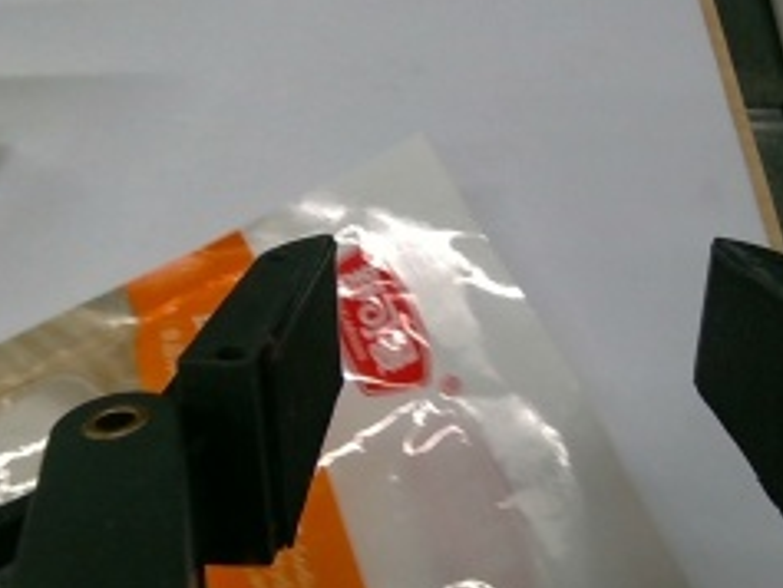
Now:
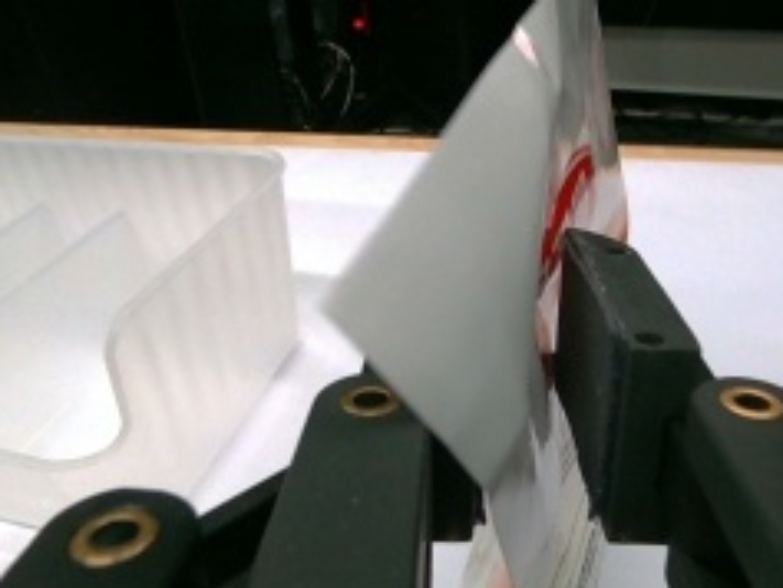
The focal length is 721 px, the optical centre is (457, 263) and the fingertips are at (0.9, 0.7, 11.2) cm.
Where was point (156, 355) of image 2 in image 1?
out of view
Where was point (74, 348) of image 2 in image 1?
out of view
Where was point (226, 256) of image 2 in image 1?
out of view
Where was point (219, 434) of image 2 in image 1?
out of view
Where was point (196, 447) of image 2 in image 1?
out of view
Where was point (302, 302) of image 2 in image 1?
[13, 106]
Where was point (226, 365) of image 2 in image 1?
out of view
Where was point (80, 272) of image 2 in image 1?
out of view
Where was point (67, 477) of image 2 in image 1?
out of view
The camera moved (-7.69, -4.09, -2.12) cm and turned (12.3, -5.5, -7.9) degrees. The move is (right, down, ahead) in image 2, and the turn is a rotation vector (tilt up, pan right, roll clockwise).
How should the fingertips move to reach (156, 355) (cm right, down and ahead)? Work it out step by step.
Same point in image 1: out of view, so can't triangulate
Estimated depth ≈ 22.4 cm
Right of the camera = (x - centre x) × depth / focal length = (156 - 457) × 22.4 / 721 = -9.4 cm
Down from the camera = (y - centre y) × depth / focal length = (355 - 263) × 22.4 / 721 = 2.9 cm
From the fingertips = (right, down, depth) - fingertips = (-9.4, 2.9, 22.4) - (0.9, 0.7, 11.2) = (-10.3, 2.2, 11.2) cm
Between the fingers? no
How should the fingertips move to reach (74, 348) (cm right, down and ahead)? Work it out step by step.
Same point in image 1: out of view, so can't triangulate
Estimated depth ≈ 30.7 cm
Right of the camera ≈ -16.5 cm
Down from the camera ≈ 3.7 cm
From the fingertips = (right, down, depth) - fingertips = (-16.5, 3.7, 30.7) - (0.9, 0.7, 11.2) = (-17.4, 3.0, 19.5) cm
Between the fingers? no
